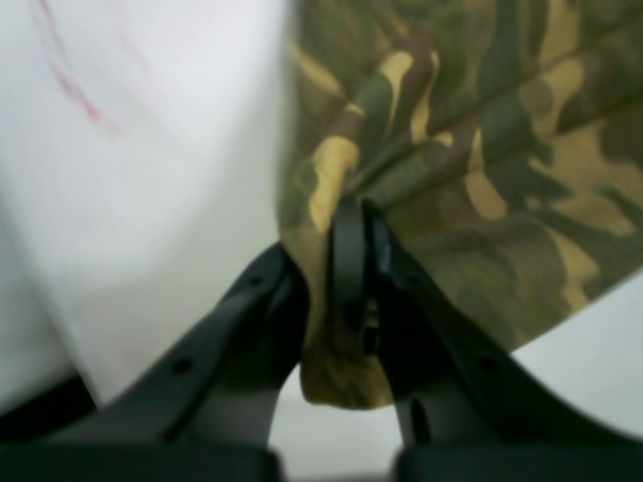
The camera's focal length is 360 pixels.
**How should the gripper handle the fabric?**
Pinch it firmly and lift it slowly so it doesn't slip or snag.

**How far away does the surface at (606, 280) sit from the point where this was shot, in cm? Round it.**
about 16 centimeters

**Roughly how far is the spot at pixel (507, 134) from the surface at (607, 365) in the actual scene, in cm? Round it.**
about 13 centimeters

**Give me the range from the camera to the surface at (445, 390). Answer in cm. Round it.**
about 6 centimeters

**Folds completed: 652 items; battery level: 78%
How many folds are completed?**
652 items have been folded.

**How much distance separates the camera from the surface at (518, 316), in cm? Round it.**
about 18 centimeters

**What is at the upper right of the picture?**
It is a piece of camouflage-patterned fabric.

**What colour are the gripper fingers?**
Black

